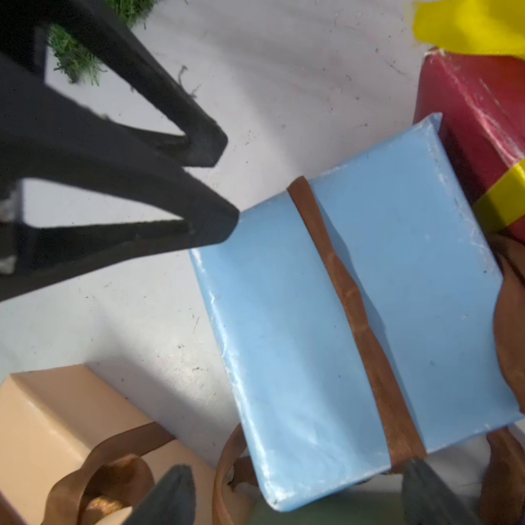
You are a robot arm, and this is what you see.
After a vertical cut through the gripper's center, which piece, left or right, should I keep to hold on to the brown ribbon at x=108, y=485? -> Left.
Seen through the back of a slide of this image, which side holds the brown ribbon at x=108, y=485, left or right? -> Right.
